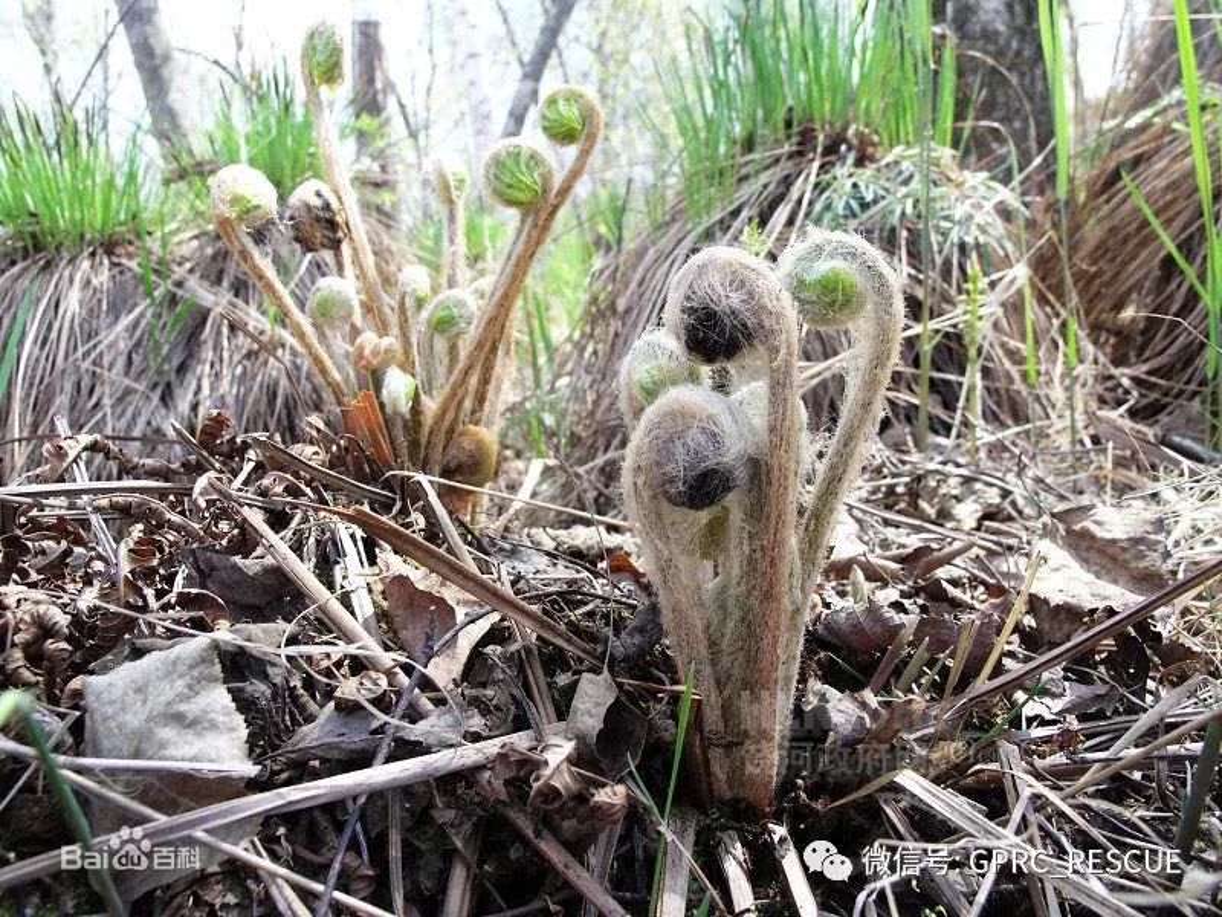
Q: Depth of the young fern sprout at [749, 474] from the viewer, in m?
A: Around 0.293 metres.
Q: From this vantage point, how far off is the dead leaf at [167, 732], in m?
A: It's about 0.289 metres away.
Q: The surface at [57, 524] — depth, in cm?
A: Estimated at 38.4 centimetres.
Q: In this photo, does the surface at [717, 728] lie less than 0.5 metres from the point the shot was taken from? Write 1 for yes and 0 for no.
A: 1
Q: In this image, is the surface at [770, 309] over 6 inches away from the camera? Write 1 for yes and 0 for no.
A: 1
